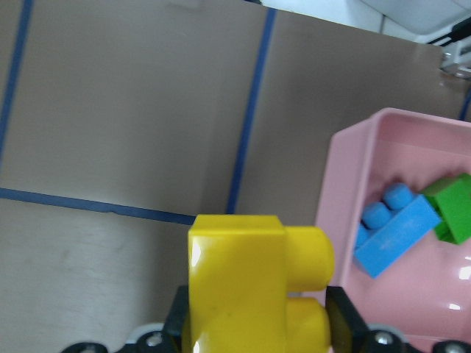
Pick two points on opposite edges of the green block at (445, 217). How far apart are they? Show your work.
True span ≈ 7.0 cm
Opposite edges: (445, 178), (445, 240)
Span in the image = 240 - 178 = 62 px
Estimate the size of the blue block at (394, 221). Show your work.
True span ≈ 9.9 cm
Opposite edges: (355, 256), (424, 196)
Span in the image = √((424 - 355)² + (256 - 196)²) = 91 px
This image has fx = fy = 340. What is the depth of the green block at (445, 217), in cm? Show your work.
Distance from the camera = focal length × true span / span in the image = 340 × 7.0 / 62 = 38.4 cm
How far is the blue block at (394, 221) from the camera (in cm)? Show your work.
Distance from the camera = focal length × true span / span in the image = 340 × 9.9 / 91 = 37.0 cm
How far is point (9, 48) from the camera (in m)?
0.338
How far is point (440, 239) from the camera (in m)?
0.385
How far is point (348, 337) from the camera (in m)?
0.122
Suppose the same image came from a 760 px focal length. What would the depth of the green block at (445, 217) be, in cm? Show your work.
Distance from the camera = focal length × true span / span in the image = 760 × 7.0 / 62 = 85.8 cm
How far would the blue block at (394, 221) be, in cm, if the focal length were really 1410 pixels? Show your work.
Distance from the camera = focal length × true span / span in the image = 1410 × 9.9 / 91 = 153.4 cm
